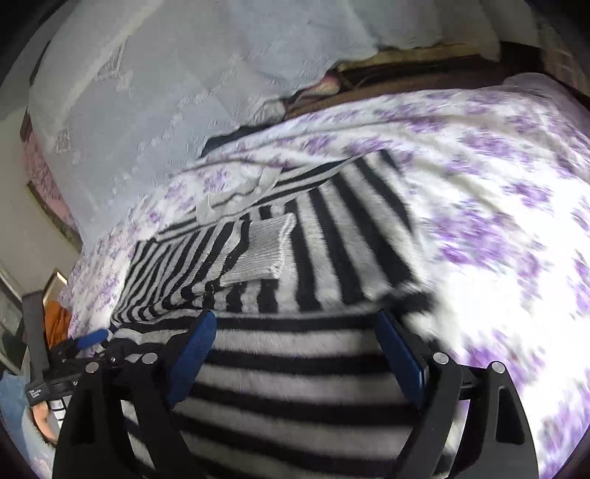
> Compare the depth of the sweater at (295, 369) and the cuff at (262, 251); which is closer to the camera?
The sweater
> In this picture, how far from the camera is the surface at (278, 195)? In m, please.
Around 0.262 meters
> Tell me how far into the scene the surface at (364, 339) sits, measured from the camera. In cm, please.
Around 10.8 centimeters
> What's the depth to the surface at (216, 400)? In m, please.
Around 0.111 meters
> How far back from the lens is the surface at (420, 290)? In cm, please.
Around 10.7 centimeters
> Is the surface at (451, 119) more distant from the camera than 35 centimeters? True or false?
False
